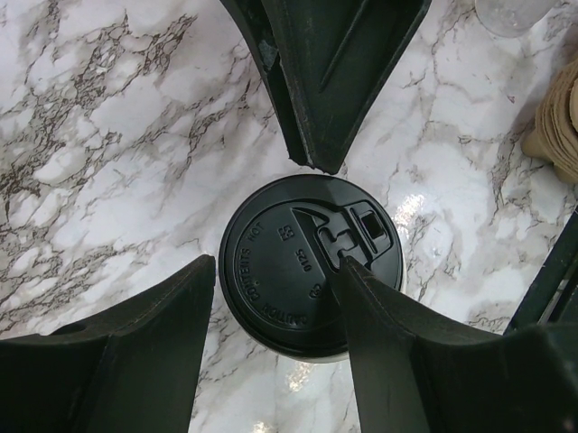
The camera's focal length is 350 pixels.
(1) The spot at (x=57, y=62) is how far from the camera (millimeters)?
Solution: Looks like 280 millimeters.
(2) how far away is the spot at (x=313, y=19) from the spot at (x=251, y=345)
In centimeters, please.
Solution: Close to 22.2 centimeters.
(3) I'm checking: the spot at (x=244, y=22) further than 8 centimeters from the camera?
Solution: yes
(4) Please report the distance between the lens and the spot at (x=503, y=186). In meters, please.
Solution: Approximately 0.321 meters.
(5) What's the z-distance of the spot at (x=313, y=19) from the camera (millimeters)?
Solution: It's roughly 137 millimeters from the lens.
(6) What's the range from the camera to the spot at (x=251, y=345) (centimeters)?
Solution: Somewhere near 26.9 centimeters.
